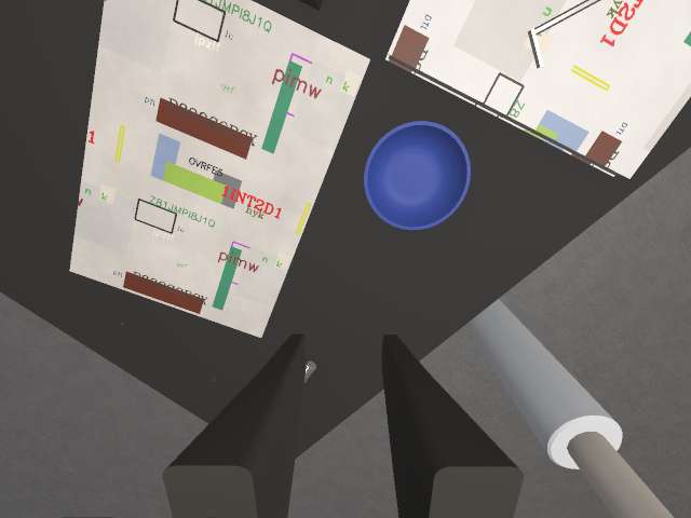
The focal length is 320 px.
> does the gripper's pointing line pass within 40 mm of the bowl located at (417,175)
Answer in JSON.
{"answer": false}
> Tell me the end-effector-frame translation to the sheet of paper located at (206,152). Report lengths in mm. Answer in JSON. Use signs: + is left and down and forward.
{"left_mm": 126, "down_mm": -62, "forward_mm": 216}
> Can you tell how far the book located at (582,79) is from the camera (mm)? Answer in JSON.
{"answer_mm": 252}
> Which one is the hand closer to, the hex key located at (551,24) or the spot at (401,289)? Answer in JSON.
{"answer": "spot at (401,289)"}
